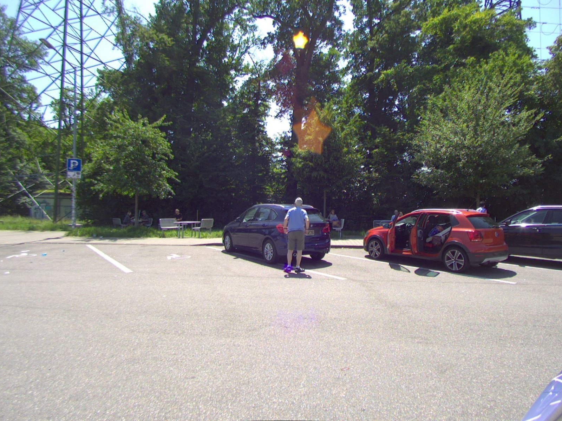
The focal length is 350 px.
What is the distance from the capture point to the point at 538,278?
7.46m

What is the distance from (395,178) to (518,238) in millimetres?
18053

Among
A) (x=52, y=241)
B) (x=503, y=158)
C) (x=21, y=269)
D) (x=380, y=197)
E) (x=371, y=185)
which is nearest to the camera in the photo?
(x=21, y=269)

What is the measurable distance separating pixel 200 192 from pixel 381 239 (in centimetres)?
1904

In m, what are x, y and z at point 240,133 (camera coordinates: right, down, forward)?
(-3.13, -5.75, 27.16)

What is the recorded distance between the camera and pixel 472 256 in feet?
26.1

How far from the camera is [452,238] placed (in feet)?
27.3

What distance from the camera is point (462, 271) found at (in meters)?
8.20

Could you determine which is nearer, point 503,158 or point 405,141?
point 503,158

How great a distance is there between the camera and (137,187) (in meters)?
17.2

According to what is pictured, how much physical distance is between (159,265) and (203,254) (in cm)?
214

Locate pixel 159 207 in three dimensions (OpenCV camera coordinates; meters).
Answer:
(-10.22, -0.27, 29.50)

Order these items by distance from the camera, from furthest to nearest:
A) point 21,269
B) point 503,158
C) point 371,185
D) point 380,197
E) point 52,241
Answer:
point 380,197, point 371,185, point 503,158, point 52,241, point 21,269

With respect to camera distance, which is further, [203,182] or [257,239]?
[203,182]

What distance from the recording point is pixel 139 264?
891 centimetres

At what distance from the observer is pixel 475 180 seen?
17.2m

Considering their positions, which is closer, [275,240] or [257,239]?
[275,240]

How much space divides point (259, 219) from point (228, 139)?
21471 mm

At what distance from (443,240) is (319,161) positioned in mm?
9516

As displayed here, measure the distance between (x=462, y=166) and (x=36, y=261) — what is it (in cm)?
1801

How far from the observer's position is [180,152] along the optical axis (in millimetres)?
26873

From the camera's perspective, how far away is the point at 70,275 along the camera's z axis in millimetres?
7502

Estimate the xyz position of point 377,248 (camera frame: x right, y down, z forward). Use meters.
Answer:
(2.86, 1.09, 10.31)
